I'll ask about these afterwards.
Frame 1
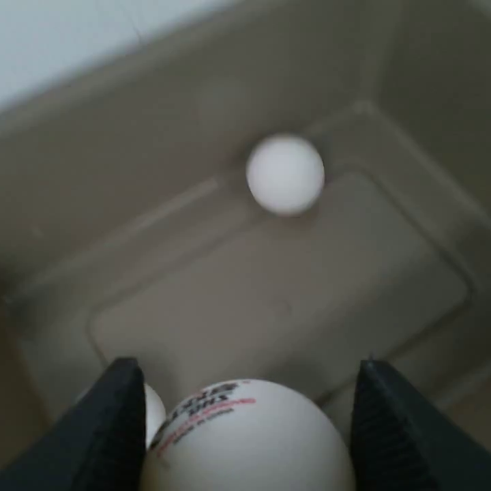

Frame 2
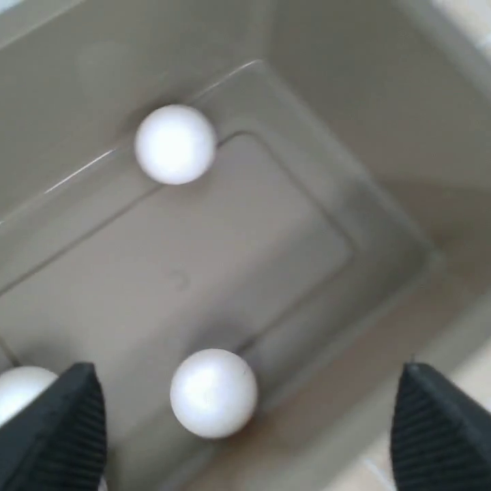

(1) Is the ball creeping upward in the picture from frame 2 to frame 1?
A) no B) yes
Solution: B
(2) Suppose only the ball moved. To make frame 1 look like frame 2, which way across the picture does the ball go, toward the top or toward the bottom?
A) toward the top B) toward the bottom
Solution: B
